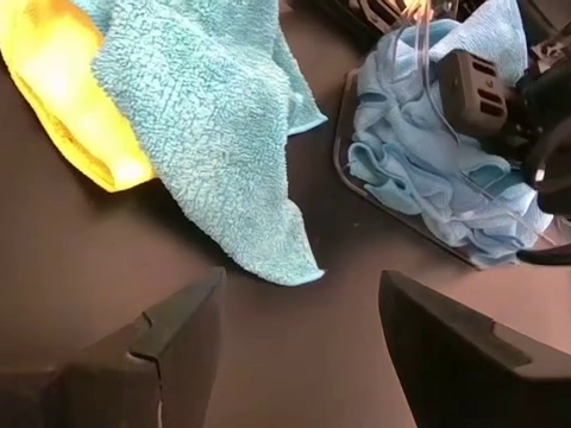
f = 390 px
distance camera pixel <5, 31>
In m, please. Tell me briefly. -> Pixel <5, 31> appears at a camera distance of 0.191 meters.
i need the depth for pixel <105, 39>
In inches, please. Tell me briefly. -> The range from the camera to pixel <105, 39> is 7.1 inches.
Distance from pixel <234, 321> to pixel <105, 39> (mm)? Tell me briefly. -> The segment joining pixel <105, 39> and pixel <234, 321> has a length of 169 millimeters.
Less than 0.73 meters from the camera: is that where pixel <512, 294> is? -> yes
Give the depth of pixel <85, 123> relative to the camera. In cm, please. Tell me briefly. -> The depth of pixel <85, 123> is 19.4 centimeters.
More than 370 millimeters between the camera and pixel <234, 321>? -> no
